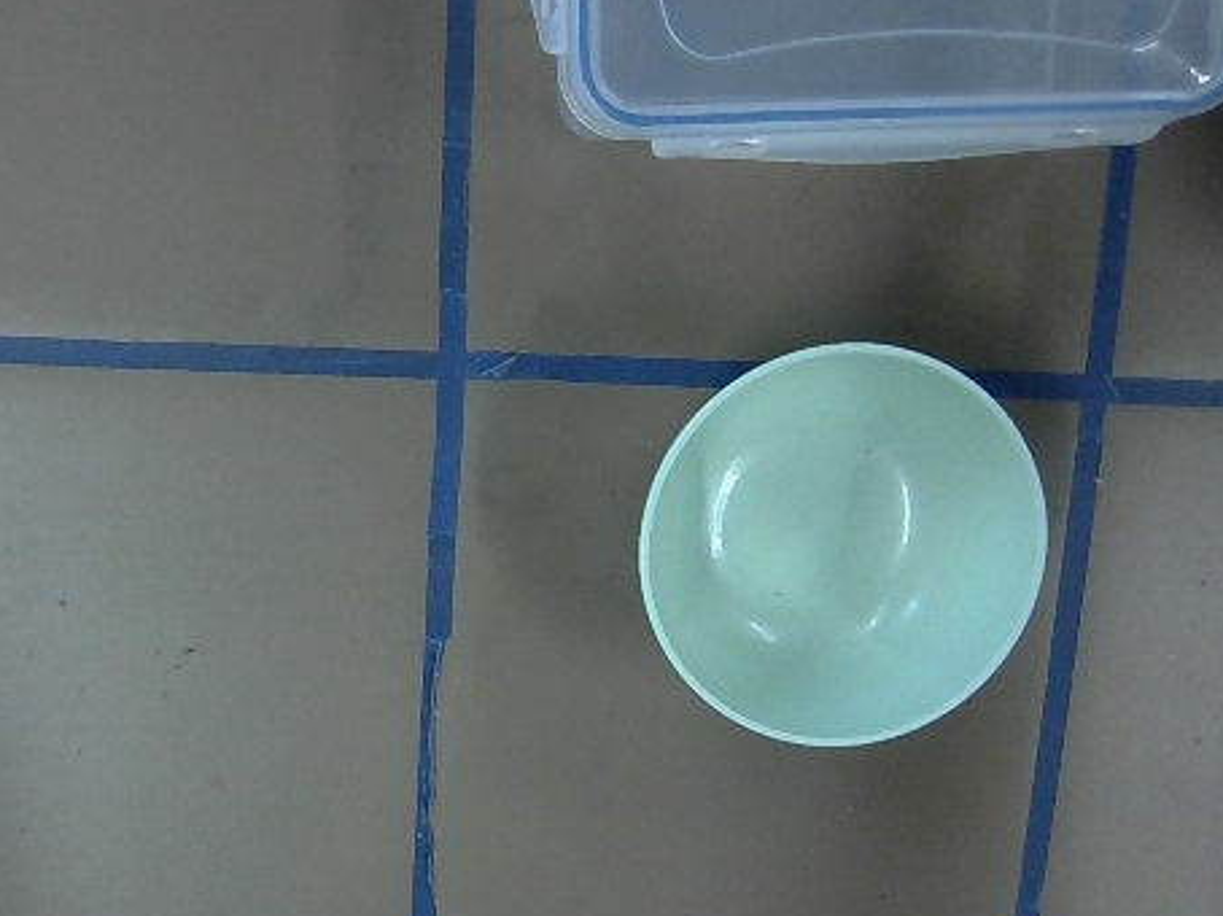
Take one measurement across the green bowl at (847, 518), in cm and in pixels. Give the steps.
Real size ≈ 13.4 cm
Edge pixels: (696, 691), (989, 397)
Size in pixels = √((989 - 696)² + (691 - 397)²) = 415 px
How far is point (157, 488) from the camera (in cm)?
45.9
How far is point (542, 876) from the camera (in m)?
0.487
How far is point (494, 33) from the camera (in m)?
0.436
